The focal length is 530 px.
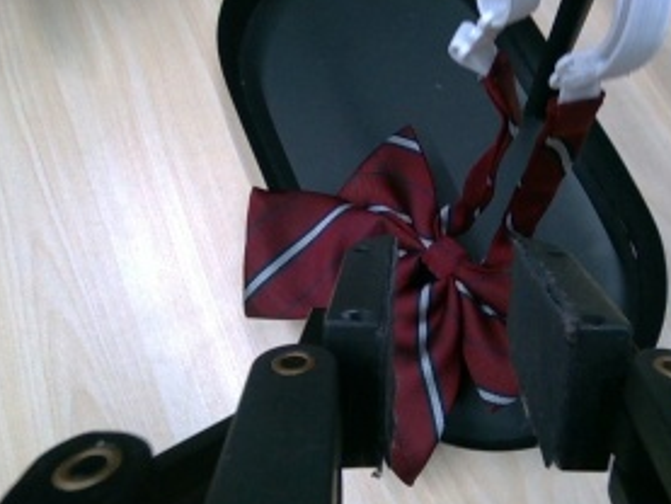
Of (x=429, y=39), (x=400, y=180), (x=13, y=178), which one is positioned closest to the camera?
(x=400, y=180)

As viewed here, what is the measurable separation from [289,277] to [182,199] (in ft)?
0.30

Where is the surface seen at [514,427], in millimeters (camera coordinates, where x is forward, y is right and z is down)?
(237, 83, 82)

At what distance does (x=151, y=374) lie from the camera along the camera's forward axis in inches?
10.78

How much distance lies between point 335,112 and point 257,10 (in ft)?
0.27

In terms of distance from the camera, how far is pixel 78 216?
0.30 m

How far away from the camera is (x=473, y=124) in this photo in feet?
0.90

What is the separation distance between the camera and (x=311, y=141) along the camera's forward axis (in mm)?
288

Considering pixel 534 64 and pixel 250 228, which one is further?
pixel 534 64

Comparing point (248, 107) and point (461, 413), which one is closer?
point (461, 413)

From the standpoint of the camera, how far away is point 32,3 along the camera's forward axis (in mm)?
343

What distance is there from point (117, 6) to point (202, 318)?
202 mm

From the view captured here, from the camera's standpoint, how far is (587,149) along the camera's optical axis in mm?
252

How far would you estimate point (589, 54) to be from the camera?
0.11 metres

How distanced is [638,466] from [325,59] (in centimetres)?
27.6

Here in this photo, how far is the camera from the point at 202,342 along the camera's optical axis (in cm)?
27.4

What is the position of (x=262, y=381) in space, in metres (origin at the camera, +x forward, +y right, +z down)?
(0.069, -0.009, 0.016)
